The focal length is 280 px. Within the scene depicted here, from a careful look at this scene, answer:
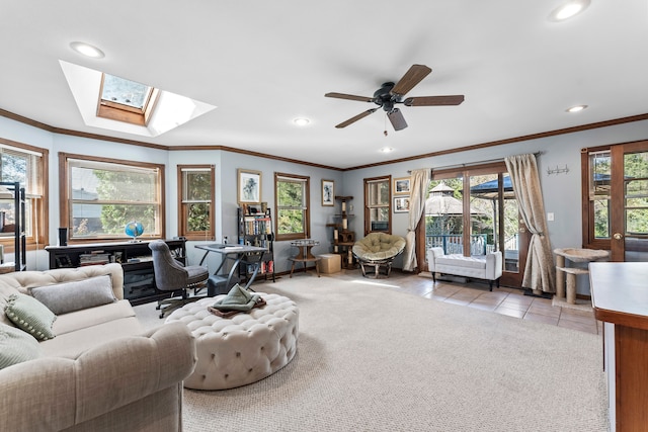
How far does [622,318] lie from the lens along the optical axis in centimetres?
94

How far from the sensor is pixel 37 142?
3.61 meters

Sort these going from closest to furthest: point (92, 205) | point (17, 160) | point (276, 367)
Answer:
point (276, 367), point (17, 160), point (92, 205)

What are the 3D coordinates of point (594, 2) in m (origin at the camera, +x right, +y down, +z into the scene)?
(1.59, -1.26, 1.63)

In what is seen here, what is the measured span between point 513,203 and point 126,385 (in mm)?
5464

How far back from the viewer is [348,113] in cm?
339

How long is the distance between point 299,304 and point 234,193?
94.8 inches

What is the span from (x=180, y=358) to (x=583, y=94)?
4203mm

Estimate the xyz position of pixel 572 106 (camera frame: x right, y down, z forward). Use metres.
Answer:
(2.92, -1.28, 3.25)

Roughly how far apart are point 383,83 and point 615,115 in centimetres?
331

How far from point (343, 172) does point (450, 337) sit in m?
5.13

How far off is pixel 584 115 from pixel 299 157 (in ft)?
14.7

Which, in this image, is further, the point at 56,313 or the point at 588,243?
the point at 588,243

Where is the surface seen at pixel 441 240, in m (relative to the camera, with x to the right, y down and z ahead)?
(2.40, 0.49, 5.63)

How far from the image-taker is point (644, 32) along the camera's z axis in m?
1.92

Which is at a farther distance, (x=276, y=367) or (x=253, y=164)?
(x=253, y=164)

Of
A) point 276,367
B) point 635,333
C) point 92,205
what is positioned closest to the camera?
point 635,333

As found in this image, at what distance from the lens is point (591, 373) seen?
6.87 feet

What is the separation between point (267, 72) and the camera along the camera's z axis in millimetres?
2416

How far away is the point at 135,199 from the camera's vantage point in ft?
15.0

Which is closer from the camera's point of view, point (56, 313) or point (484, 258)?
point (56, 313)

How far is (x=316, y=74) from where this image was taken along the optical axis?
2439mm

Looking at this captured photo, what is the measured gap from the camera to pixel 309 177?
21.2 ft
